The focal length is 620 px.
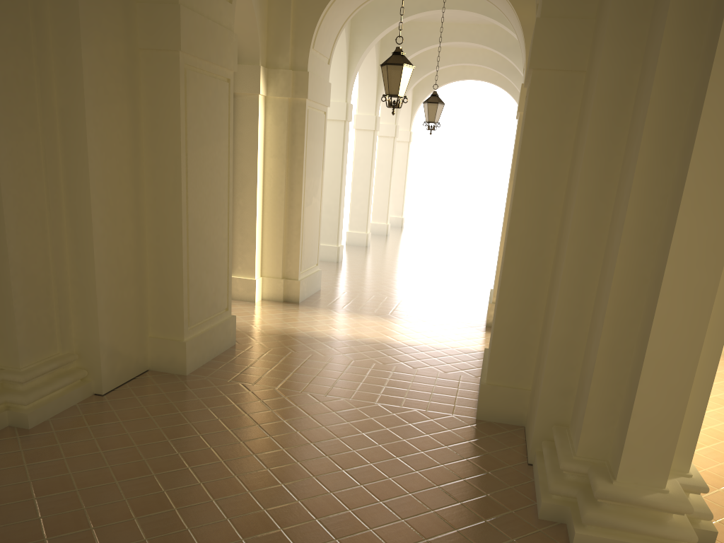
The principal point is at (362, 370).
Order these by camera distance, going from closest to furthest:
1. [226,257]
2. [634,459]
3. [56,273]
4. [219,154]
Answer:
[634,459]
[56,273]
[219,154]
[226,257]

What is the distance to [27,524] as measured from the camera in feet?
14.5

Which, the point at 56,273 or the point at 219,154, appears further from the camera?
the point at 219,154

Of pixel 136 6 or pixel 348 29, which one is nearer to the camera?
pixel 136 6

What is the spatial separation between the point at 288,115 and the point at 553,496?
842 centimetres

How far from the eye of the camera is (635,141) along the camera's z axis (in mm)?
4462

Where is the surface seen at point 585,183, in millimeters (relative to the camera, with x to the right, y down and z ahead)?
(1841, -1541, 5109)

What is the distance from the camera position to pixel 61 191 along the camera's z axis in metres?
6.11

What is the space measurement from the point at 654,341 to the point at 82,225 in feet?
17.5

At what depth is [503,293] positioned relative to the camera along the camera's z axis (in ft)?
21.3

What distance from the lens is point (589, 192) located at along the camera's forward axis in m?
5.12

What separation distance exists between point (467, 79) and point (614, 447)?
2402cm

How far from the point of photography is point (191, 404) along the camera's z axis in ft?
22.0

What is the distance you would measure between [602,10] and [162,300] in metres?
5.35

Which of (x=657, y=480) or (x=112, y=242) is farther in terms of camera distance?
(x=112, y=242)

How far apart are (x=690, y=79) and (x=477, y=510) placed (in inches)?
136

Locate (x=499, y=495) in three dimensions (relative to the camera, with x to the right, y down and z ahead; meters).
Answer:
(1.18, 1.08, 5.33)

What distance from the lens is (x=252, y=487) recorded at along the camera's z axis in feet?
16.9

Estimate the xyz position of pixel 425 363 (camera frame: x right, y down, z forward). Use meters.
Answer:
(0.90, -0.10, 8.76)

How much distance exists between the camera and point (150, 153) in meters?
6.86

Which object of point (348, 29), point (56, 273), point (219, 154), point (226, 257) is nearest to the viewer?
point (56, 273)

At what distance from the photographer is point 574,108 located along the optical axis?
5849mm

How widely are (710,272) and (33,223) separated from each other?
5.73m
